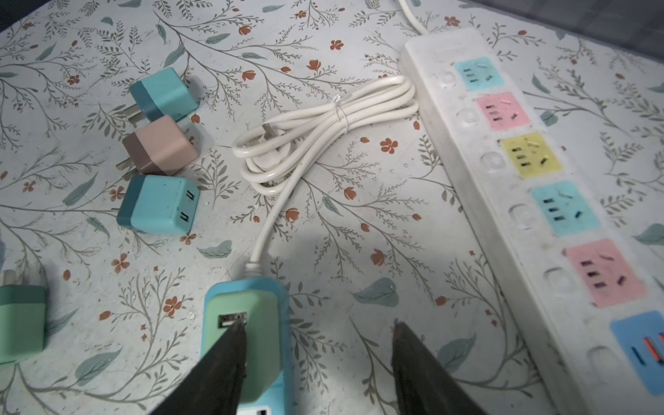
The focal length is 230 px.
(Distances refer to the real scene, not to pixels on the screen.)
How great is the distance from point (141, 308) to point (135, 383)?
1.77 inches

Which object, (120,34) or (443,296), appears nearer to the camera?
(443,296)

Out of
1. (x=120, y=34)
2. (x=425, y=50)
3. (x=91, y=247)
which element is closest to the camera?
(x=91, y=247)

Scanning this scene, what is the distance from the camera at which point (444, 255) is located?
0.183 metres

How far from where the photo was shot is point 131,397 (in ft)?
0.508

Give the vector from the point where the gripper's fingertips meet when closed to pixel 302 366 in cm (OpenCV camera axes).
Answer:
(-1.0, 5.4, 6.4)

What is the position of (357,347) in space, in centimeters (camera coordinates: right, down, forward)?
(2.6, 9.5, 16.2)

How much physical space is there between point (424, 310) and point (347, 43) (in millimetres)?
276

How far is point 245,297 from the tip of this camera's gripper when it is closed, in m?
0.035

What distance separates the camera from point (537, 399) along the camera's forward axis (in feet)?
0.486

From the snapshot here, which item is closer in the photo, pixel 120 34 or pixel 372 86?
pixel 372 86

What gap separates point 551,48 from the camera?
262mm

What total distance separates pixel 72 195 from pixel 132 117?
0.085 m

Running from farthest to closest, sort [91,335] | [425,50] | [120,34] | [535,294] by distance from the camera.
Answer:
[120,34]
[425,50]
[91,335]
[535,294]

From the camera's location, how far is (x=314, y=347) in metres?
0.162

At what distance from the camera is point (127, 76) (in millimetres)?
267

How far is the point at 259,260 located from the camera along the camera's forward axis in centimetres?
18.0

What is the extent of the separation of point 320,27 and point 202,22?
15.2cm

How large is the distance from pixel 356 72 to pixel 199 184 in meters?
0.197

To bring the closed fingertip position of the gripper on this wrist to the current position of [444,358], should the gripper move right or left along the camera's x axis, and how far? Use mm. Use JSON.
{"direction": "right", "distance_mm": 86}

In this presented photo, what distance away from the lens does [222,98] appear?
0.250 metres

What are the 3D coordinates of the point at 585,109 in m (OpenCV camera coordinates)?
(0.263, -0.086, 0.230)

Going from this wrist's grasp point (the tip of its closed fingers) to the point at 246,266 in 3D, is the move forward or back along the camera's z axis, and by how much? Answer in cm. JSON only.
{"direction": "forward", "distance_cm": 7.4}

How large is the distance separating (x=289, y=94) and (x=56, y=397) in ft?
0.945

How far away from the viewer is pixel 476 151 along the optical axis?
18.2 cm

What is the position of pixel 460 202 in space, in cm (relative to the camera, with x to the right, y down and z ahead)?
(12.0, 0.0, 19.7)

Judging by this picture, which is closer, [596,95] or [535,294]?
[535,294]
